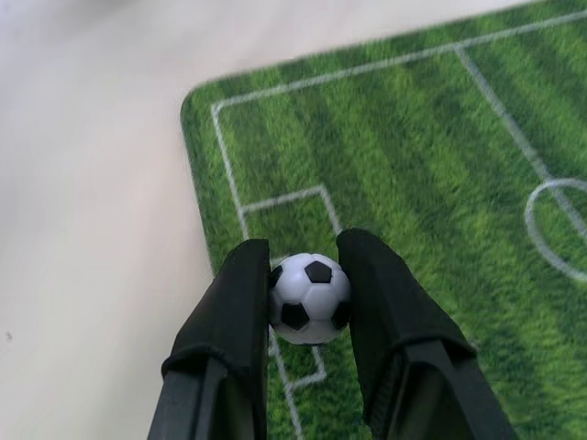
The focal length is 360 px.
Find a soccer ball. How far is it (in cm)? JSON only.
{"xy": [309, 297], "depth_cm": 8.0}
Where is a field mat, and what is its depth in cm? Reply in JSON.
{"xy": [440, 156], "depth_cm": 14.0}
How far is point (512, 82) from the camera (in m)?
0.153
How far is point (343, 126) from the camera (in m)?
0.149
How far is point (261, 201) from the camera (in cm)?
13.8
